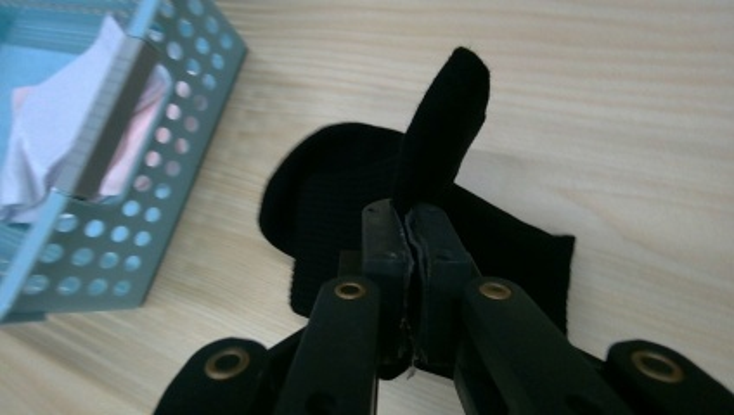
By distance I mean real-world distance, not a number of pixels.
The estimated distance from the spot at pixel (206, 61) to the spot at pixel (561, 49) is 20.9 centimeters.
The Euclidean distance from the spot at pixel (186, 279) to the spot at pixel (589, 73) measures 26.0 centimeters.
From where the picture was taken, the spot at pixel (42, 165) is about 25.5 centimeters away.
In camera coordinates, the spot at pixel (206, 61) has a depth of 23.2 centimeters.
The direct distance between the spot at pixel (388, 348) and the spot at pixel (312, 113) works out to 18.7 centimeters.
